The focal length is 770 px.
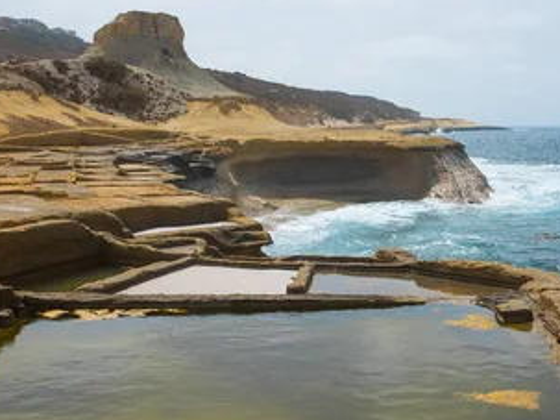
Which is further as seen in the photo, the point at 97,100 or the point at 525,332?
the point at 97,100

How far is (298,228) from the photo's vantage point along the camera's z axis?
30.7m

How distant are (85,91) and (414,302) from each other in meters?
61.1

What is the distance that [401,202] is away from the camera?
3979 centimetres

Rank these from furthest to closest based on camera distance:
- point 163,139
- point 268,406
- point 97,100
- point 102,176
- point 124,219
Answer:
point 97,100 → point 163,139 → point 102,176 → point 124,219 → point 268,406

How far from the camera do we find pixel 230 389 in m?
8.44

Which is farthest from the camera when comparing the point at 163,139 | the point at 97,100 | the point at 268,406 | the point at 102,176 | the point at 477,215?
the point at 97,100

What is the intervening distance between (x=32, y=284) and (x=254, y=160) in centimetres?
2783

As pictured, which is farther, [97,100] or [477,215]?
[97,100]

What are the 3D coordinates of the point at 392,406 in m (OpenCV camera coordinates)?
(1.15, 2.01, 7.83)

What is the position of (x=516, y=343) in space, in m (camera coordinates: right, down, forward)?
(3.09, 1.74, 9.91)

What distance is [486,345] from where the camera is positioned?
9.84 meters

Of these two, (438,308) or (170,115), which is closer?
(438,308)

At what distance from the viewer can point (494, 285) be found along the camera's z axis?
13475 millimetres

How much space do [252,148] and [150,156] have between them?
908 centimetres

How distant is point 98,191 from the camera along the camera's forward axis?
20891 mm

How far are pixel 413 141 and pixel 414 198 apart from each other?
387 cm

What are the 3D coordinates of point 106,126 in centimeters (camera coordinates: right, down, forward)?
(-1124, -539, 5120)

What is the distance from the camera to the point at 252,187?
40.1m

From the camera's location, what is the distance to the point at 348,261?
15.5 meters

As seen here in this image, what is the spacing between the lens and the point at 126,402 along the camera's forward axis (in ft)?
26.6

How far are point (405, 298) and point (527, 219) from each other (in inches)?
960

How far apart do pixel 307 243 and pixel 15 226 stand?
13.8 metres
